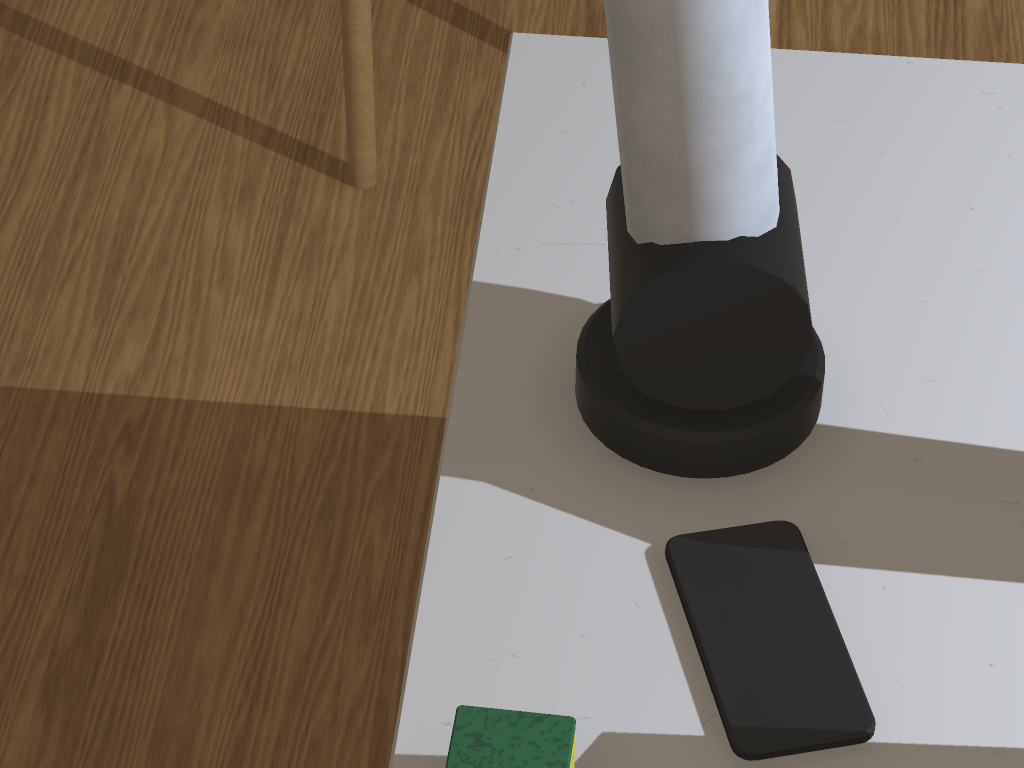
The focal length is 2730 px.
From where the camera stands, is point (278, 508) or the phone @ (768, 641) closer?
The phone @ (768, 641)
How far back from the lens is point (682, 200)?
139 centimetres
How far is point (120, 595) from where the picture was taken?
227 centimetres
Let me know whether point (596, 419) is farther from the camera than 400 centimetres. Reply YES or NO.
NO
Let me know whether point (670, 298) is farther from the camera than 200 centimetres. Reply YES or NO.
NO
